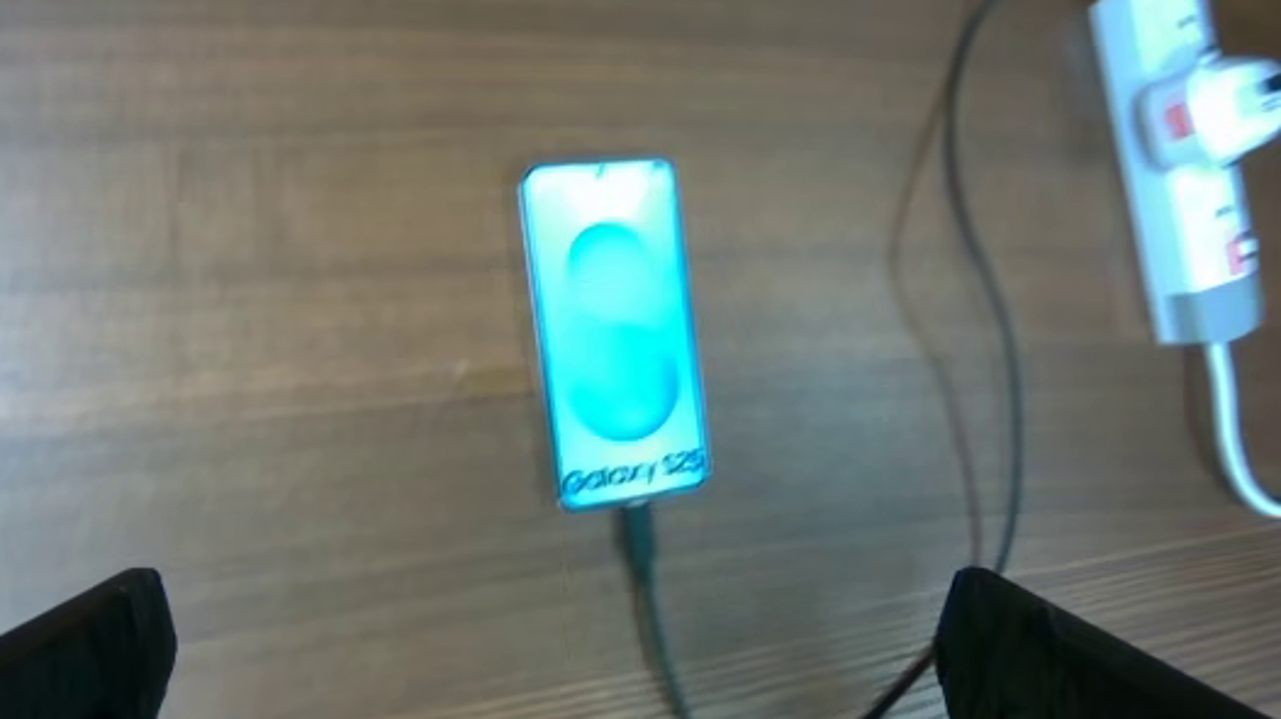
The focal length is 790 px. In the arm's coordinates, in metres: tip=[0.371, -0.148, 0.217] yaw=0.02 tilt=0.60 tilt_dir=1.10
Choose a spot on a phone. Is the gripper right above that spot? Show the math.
Phone: at (600, 205)
Spot straight below the gripper: (378, 451)
Gap right in the image ≈ 0.089 m
Gap up in the image ≈ 0.104 m
Image right, in the arm's axes = (cos(yaw), sin(yaw)) = (cos(0.02), sin(0.02)) = (1.000, 0.020)
Image up, in the arm's axes = (-sin(yaw), cos(yaw)) = (-0.020, 1.000)
Move = gap right × image right + gap up × image up = 0.089 × (1.000, 0.020) + 0.104 × (-0.020, 1.000) = (0.087, 0.106) m
Goal = tip + move = (0.371, -0.148) + (0.087, 0.106) = (0.458, -0.042) m
Distance to move = √(0.087² + 0.106²) = 0.137 m
Lined up (within 0.02 m)? 0.137 ≥ 0.02, so no
